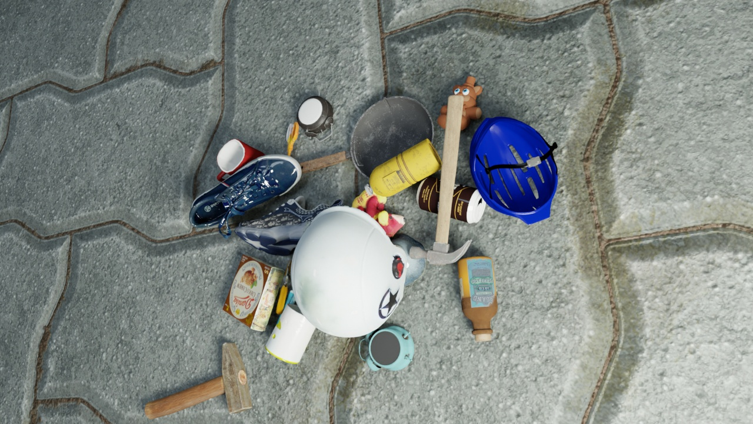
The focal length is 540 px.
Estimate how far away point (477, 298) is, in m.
0.997
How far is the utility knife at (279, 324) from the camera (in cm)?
124.4
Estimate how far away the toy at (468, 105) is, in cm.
114.5
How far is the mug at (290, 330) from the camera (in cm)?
118.5
